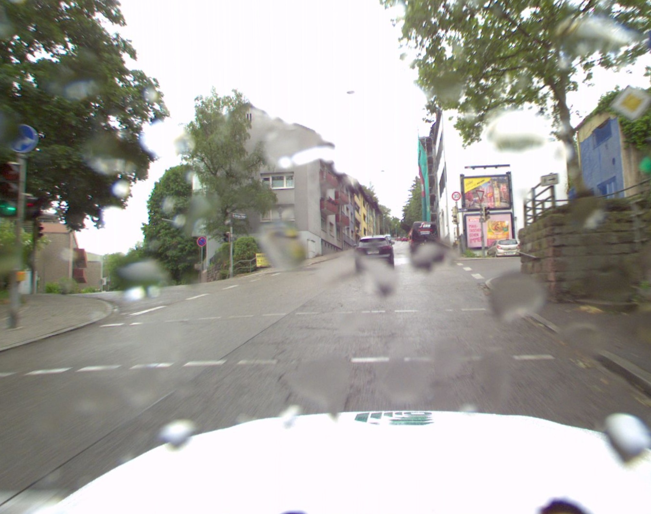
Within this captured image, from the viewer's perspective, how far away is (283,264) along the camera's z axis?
3118 centimetres

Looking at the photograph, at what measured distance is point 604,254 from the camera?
9.36m

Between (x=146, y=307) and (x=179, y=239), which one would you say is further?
(x=179, y=239)

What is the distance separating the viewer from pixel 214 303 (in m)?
13.6

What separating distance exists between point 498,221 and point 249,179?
21.4 metres

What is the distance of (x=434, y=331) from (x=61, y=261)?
6630cm

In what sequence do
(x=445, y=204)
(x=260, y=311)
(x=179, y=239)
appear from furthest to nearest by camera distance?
(x=179, y=239) → (x=445, y=204) → (x=260, y=311)

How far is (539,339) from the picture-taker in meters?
6.48

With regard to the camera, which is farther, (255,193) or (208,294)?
(255,193)

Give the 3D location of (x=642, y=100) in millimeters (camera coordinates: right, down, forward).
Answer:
(4223, -2064, 5692)

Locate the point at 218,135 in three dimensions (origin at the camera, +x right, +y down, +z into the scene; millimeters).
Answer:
(-7557, -8733, 35053)

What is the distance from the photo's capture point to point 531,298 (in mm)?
10088

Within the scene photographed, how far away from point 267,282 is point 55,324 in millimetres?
9536

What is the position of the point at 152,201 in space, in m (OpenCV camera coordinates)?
(-22.06, -7.35, 64.72)

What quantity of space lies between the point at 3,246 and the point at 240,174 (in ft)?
56.1

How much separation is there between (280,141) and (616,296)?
3643 cm

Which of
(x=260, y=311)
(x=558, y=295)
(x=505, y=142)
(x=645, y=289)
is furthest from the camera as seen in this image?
(x=505, y=142)

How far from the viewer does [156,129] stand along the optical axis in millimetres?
18099

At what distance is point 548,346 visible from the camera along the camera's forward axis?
604 centimetres

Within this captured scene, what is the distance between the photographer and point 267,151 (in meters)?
38.0

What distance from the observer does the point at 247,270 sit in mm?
31449

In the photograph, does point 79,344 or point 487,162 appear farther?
point 487,162

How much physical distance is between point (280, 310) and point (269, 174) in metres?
32.0
